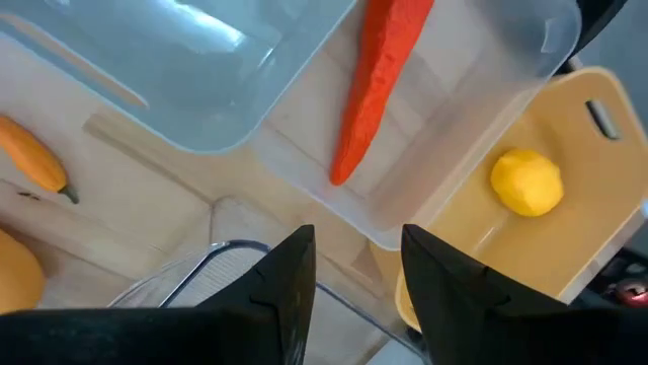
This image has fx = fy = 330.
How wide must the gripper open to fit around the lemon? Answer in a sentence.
To fit around the lemon, the fingers should spread 6.3 cm.

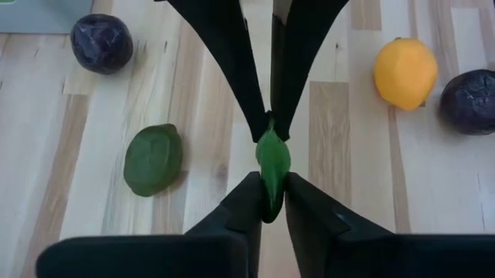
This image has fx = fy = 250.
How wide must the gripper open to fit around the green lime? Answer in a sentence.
To fit around the green lime, the fingers should spread 5.4 cm.

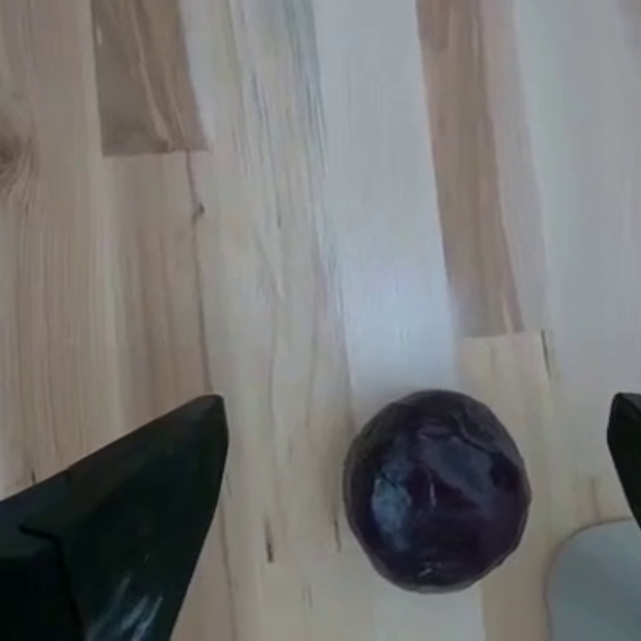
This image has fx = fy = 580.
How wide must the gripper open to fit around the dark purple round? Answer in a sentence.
To fit around the dark purple round, the fingers should spread 6.0 cm.

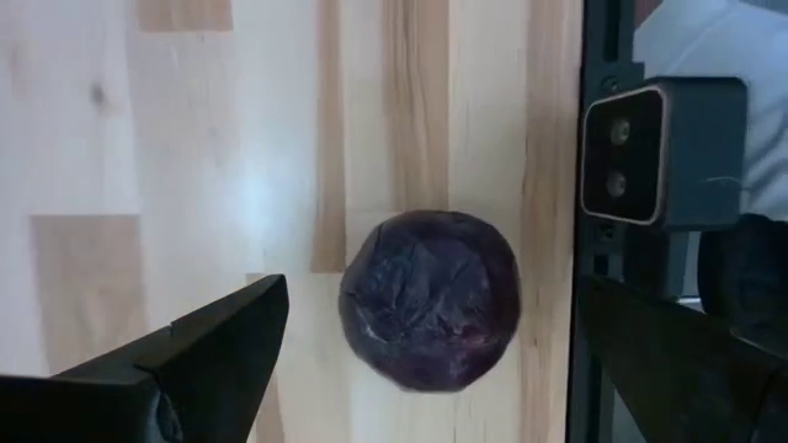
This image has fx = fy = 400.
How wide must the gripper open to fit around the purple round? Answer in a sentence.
To fit around the purple round, the fingers should spread 5.8 cm.

